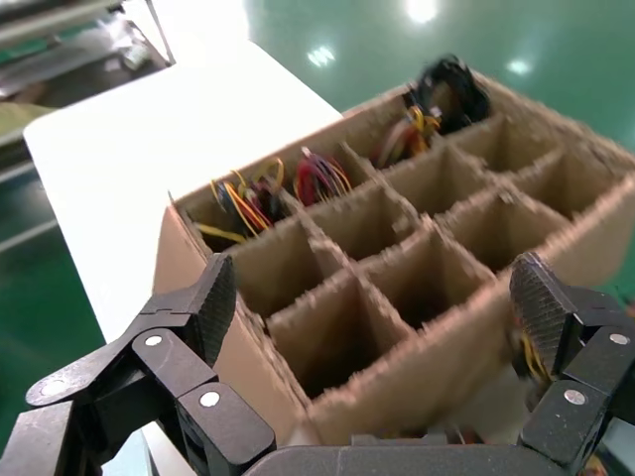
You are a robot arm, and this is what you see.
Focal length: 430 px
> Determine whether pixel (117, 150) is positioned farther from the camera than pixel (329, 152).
Yes
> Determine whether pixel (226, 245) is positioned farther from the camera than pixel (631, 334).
Yes
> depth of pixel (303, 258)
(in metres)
Approximately 0.43 m
